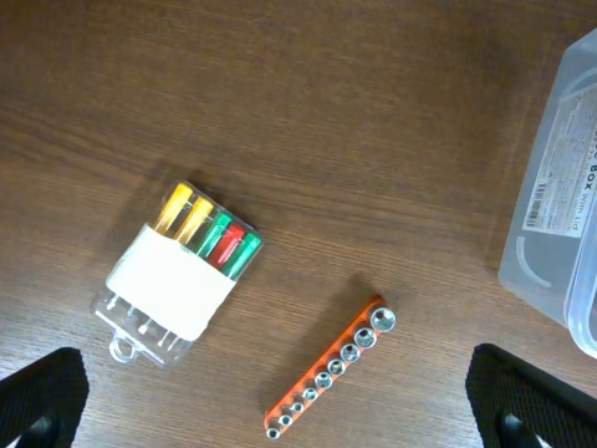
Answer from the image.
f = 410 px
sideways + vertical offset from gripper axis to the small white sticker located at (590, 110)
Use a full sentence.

For the TCP to aim directly at the small white sticker located at (590, 110), the required in-plane correction is 6.1 inches right and 1.4 inches up.

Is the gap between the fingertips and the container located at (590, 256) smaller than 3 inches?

no

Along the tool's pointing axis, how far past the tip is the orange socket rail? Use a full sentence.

The along-axis distance from the fingertips to the orange socket rail works out to 5.9 inches.

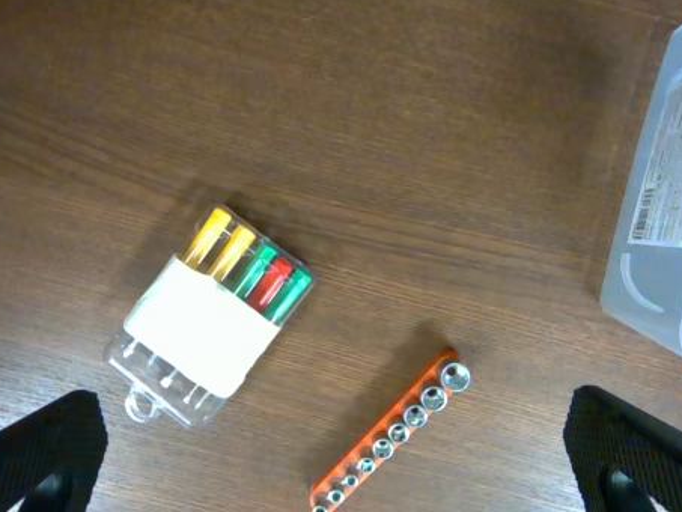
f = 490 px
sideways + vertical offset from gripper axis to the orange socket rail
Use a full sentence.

For the TCP to aim directly at the orange socket rail, the required in-plane correction is 0.2 inches left and 6.8 inches down.

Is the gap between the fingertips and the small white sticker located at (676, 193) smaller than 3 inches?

no

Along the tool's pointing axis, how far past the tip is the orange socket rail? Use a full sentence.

The along-axis distance from the fingertips to the orange socket rail works out to 4.6 inches.

